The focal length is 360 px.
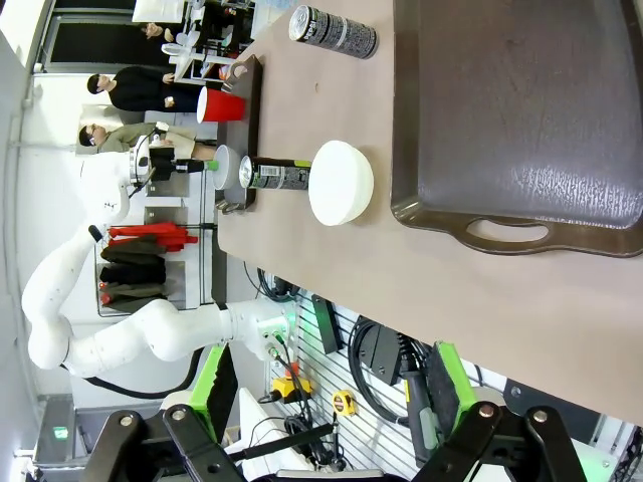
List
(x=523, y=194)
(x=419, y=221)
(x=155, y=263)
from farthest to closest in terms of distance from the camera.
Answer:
1. (x=155, y=263)
2. (x=419, y=221)
3. (x=523, y=194)

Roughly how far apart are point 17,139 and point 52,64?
0.900 m

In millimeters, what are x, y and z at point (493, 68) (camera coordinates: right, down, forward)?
(166, -174, 295)

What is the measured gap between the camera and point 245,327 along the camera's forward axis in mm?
960

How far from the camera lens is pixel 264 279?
106.9 cm

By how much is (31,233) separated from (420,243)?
4092mm

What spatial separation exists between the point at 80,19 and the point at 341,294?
4.429 m

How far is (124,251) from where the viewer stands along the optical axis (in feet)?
11.787

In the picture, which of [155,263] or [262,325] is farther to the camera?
[155,263]

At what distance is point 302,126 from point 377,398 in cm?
55.3

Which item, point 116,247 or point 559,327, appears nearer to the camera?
point 559,327

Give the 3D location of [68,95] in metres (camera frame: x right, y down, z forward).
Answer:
(-2.692, -1.623, 2.952)

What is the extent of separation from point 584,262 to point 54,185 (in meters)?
4.166

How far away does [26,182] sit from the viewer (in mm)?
2856

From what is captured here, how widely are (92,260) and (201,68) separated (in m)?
2.379

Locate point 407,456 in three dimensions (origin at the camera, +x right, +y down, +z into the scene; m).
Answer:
(0.164, 0.400, 0.609)

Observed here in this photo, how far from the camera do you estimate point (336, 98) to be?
0.540 m

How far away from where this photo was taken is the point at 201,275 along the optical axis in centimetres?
406.3

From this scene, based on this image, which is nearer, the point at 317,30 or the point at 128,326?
the point at 317,30

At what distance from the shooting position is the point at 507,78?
0.932ft

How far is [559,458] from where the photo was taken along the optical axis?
2.69 inches

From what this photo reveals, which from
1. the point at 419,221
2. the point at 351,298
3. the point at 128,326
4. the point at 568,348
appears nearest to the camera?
the point at 568,348

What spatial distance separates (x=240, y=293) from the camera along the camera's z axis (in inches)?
144.17
